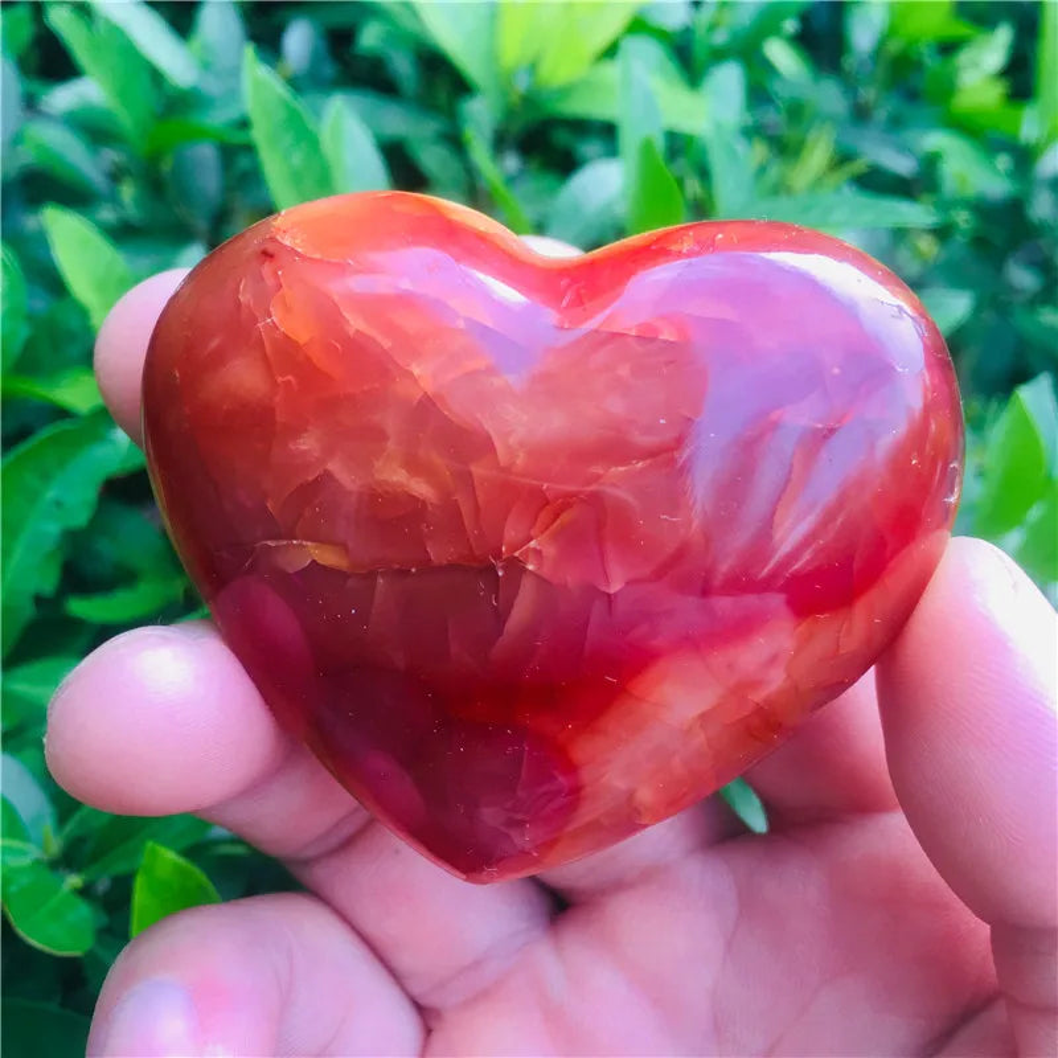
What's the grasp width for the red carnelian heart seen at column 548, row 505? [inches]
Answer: Maybe 2.8 in.
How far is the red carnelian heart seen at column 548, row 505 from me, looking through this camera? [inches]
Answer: The camera is 6.2 in from the red carnelian heart seen at column 548, row 505.
